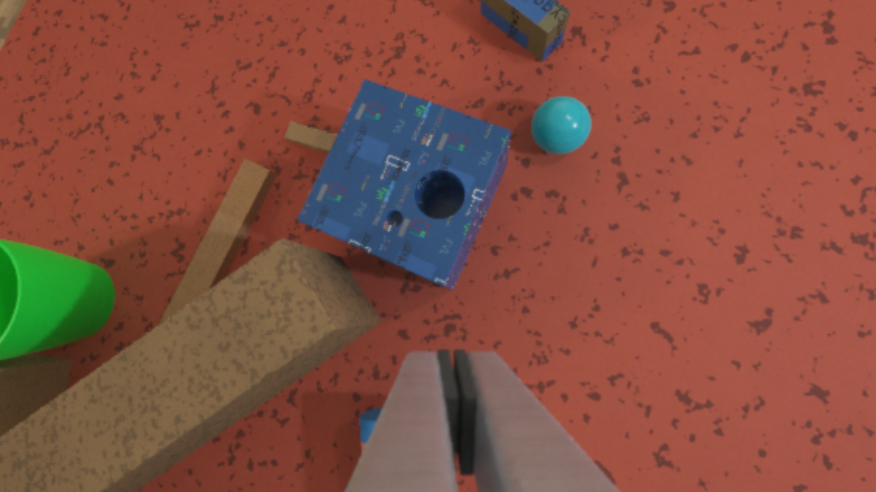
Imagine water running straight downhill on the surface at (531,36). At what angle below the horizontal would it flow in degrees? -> 90
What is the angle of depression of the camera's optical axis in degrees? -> 81
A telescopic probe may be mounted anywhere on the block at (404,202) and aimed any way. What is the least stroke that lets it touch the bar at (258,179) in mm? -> 73
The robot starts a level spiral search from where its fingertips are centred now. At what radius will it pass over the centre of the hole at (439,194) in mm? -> 87
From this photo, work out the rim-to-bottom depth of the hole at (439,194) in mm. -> 44
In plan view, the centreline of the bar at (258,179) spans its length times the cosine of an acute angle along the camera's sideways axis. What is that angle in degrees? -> 65
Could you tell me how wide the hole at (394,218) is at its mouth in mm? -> 11
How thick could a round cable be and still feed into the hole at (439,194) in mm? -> 32
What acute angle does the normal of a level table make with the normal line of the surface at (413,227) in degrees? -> 0
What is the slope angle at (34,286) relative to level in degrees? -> 87
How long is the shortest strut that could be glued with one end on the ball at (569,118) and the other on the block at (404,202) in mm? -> 24
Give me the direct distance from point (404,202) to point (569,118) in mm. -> 133
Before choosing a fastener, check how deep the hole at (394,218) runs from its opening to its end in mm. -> 8
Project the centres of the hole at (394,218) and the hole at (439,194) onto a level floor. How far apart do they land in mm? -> 33
